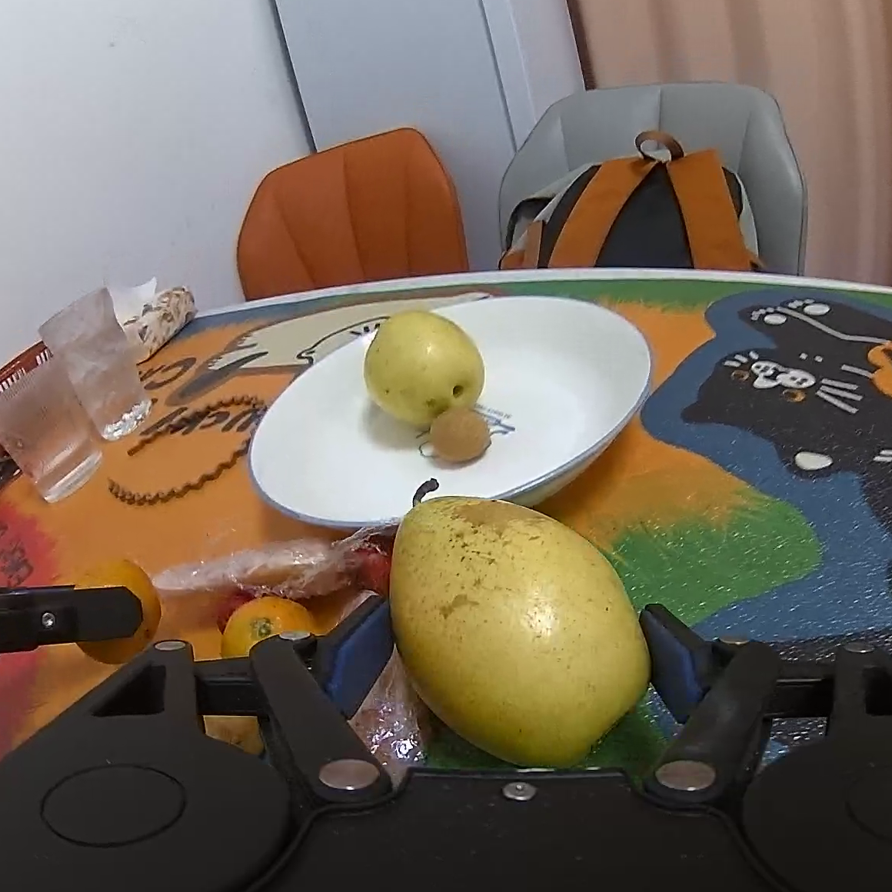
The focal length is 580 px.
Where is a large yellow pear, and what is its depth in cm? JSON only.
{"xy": [512, 621], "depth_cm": 11.0}
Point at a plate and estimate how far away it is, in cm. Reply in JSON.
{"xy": [568, 367], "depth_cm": 31.3}
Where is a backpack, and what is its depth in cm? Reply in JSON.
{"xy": [679, 211], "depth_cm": 65.1}
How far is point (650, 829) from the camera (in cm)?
4.9
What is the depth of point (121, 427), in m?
0.428
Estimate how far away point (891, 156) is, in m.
1.038
